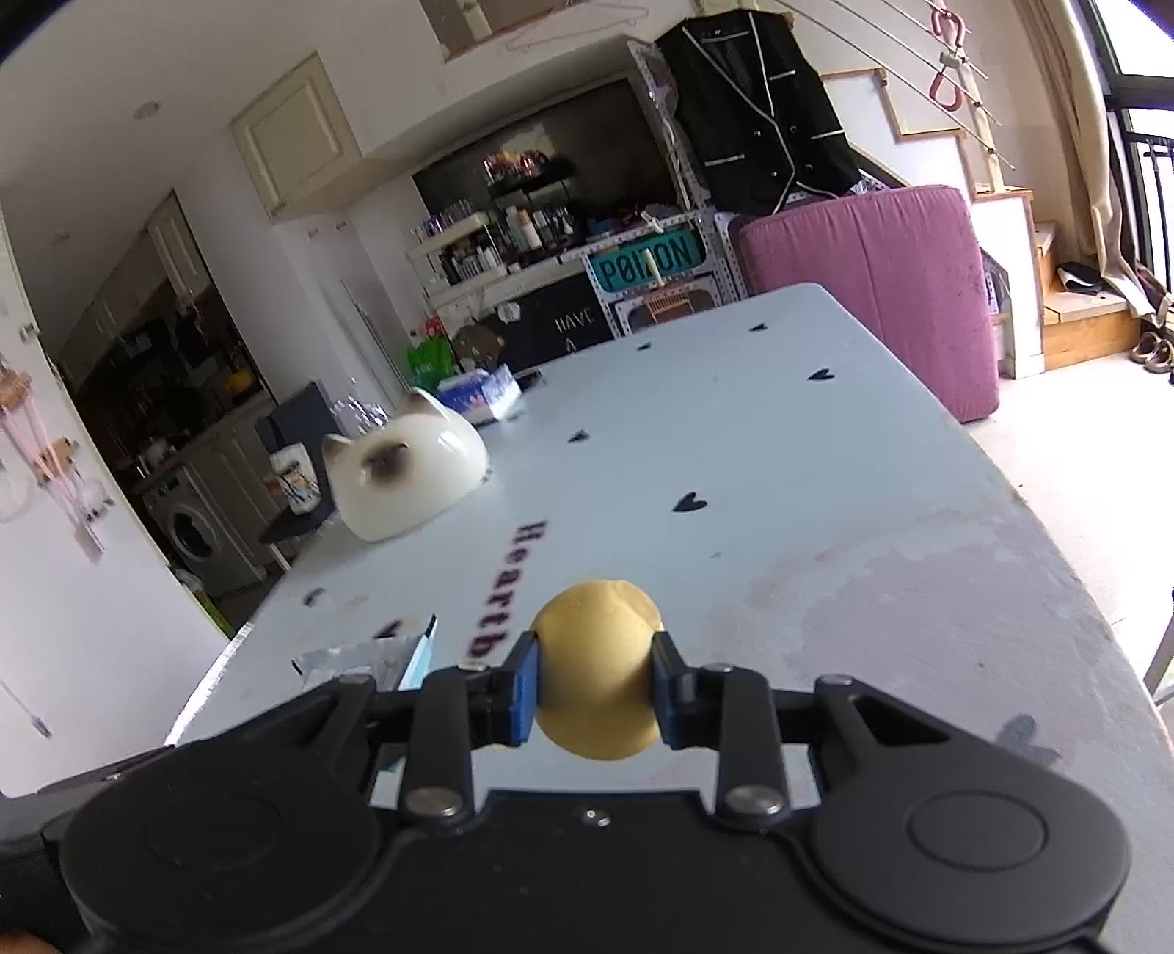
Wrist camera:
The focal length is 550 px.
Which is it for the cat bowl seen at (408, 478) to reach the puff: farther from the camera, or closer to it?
closer
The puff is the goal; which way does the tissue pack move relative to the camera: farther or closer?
closer
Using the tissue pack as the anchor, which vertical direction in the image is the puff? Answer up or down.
down
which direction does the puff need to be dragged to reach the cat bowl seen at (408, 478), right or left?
left
